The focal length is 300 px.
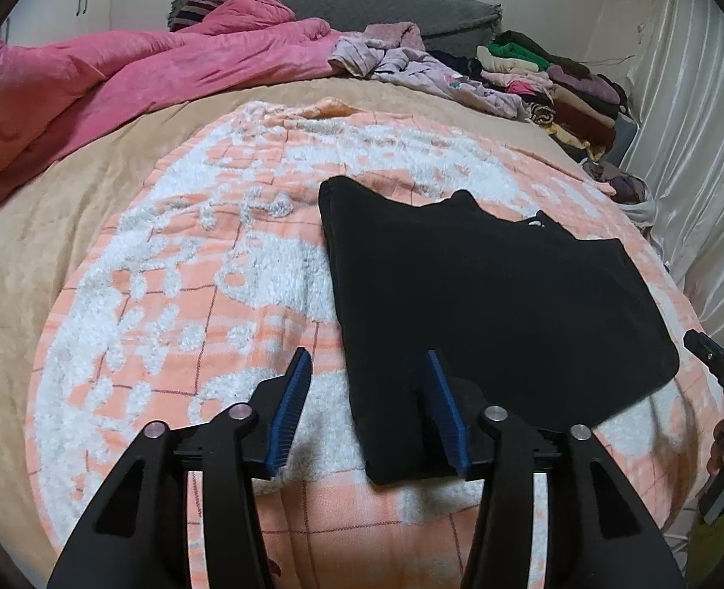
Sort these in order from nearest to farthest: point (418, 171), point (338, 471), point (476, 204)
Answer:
point (338, 471) → point (476, 204) → point (418, 171)

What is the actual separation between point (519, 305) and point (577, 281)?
0.373 feet

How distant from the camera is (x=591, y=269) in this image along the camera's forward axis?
265 mm

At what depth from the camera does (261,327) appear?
0.575ft

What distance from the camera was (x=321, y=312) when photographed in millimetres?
202

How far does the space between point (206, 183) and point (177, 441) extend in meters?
0.278

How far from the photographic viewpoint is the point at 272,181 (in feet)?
0.882

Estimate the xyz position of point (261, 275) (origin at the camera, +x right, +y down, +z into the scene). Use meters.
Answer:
(-0.071, -0.013, 0.204)

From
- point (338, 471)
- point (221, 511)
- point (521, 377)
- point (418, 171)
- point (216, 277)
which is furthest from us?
point (418, 171)

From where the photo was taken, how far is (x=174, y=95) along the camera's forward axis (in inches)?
17.80

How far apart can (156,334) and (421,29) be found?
6.631ft

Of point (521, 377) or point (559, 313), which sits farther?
point (559, 313)

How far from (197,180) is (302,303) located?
197 millimetres

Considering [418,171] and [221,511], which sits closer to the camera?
[221,511]

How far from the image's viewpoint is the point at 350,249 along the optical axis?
0.191 metres

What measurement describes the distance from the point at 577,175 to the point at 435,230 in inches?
26.02

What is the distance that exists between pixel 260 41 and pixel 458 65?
1.316 meters

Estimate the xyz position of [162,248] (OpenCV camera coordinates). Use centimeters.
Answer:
(-15.9, -3.5, 19.8)

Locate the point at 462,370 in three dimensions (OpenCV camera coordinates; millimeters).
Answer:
(58, 45, 163)

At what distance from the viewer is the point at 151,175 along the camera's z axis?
0.255 metres

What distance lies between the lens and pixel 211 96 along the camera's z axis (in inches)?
19.75

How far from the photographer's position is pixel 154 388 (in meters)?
0.140

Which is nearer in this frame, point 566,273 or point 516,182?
point 566,273
